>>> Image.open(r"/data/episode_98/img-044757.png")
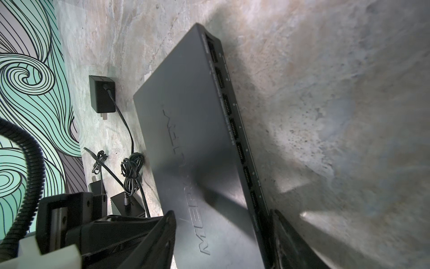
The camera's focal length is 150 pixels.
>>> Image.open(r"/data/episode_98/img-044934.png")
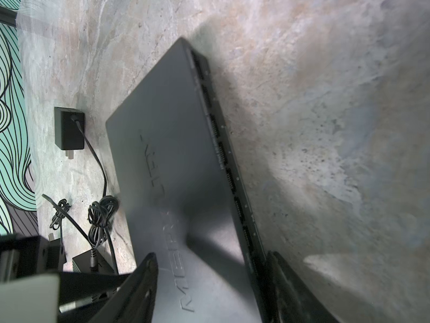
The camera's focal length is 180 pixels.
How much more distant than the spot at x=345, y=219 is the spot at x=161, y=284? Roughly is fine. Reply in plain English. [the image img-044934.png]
The extra depth of the spot at x=161, y=284 over the spot at x=345, y=219 is 41 millimeters.
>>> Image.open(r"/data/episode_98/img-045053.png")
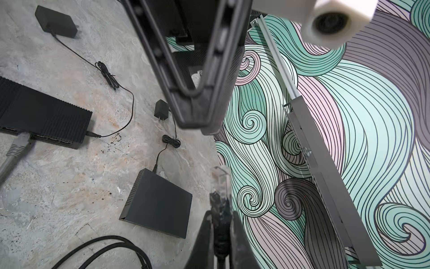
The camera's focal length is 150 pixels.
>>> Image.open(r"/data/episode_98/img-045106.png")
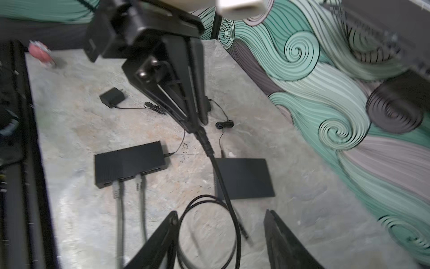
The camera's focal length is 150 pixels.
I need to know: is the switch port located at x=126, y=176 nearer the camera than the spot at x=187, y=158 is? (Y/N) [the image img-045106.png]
Y
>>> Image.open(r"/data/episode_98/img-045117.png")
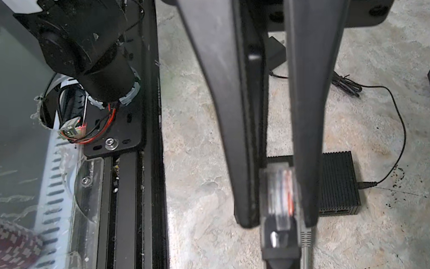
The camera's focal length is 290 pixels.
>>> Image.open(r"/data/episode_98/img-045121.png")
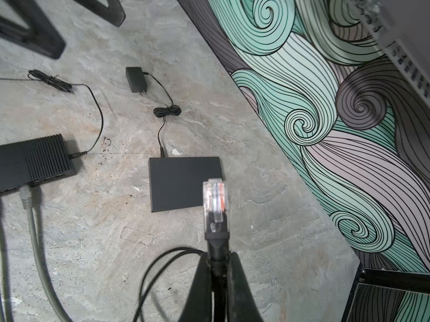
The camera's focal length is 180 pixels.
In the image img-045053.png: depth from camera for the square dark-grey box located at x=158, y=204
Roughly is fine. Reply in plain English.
The square dark-grey box located at x=158, y=204 is at a depth of 345 millimeters.
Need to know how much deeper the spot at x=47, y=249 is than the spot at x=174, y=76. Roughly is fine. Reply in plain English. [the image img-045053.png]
Along the viewing axis, the spot at x=47, y=249 lies beyond the spot at x=174, y=76 by 149 millimeters.
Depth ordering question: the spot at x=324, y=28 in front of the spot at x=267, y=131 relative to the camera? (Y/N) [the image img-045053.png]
Y
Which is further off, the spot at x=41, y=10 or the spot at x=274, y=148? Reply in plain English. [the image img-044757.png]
In terms of distance to the camera, between the spot at x=41, y=10 and the spot at x=274, y=148 the larger belongs to the spot at x=41, y=10.
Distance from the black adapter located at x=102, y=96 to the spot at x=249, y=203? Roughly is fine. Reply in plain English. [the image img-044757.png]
Straight-line distance, the spot at x=249, y=203 to the black adapter located at x=102, y=96: 267 millimeters.
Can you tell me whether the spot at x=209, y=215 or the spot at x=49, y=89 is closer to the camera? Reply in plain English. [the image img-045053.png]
Measured from the camera, the closer of the spot at x=209, y=215 and the spot at x=49, y=89 is the spot at x=209, y=215.
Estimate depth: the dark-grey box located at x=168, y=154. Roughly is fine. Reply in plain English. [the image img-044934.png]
Seen from the camera, the dark-grey box located at x=168, y=154 lies at a depth of 104 millimeters.
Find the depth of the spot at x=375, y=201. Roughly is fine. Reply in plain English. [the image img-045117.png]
The depth of the spot at x=375, y=201 is 306 millimeters.
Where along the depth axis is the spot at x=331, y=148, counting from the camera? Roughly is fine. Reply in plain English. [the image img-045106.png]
The estimated depth of the spot at x=331, y=148 from the camera is 555 millimeters.
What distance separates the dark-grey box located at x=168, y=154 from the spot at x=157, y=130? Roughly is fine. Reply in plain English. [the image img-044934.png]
The vector from the dark-grey box located at x=168, y=154 to the spot at x=157, y=130 has a length of 16 millimeters.
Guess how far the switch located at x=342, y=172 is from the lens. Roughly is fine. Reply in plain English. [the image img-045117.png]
The switch located at x=342, y=172 appears at a camera distance of 306 millimeters.
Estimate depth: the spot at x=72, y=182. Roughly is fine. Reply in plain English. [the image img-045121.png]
Relative to the camera, the spot at x=72, y=182 sits at a depth of 325 millimeters.
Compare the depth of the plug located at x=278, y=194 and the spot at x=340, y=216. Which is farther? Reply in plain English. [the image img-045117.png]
Seen from the camera, of the plug located at x=278, y=194 and the spot at x=340, y=216 the further one is the spot at x=340, y=216.
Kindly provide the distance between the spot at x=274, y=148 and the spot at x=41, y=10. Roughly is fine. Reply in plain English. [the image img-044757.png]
A straight line from the spot at x=274, y=148 to the spot at x=41, y=10 would be 836 millimeters long.
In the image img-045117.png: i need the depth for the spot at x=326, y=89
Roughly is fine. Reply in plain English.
The estimated depth of the spot at x=326, y=89 from the camera is 65 millimeters.
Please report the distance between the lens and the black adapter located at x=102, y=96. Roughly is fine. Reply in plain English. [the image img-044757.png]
Along the camera's viewing axis, the black adapter located at x=102, y=96 is 235 millimeters out.
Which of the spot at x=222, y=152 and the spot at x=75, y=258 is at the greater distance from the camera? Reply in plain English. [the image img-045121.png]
Between the spot at x=75, y=258 and the spot at x=222, y=152, the one that lies farther from the camera is the spot at x=222, y=152.
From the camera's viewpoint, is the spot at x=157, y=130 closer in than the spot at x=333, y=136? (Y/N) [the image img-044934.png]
N
